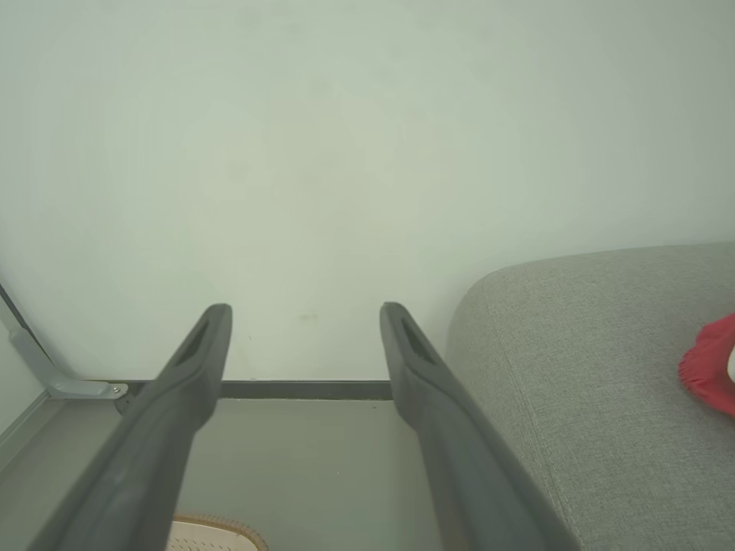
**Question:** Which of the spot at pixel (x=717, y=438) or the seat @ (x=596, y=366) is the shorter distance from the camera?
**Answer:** the spot at pixel (x=717, y=438)

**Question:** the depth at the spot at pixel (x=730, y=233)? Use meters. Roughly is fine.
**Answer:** 0.52 m

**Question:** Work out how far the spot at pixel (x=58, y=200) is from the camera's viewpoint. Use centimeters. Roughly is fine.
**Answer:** 60 cm

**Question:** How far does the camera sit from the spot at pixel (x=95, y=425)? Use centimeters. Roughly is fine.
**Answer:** 76 cm

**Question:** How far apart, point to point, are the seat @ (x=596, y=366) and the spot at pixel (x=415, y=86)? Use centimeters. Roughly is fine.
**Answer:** 37 cm

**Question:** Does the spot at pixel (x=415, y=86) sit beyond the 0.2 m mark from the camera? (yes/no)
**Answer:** yes

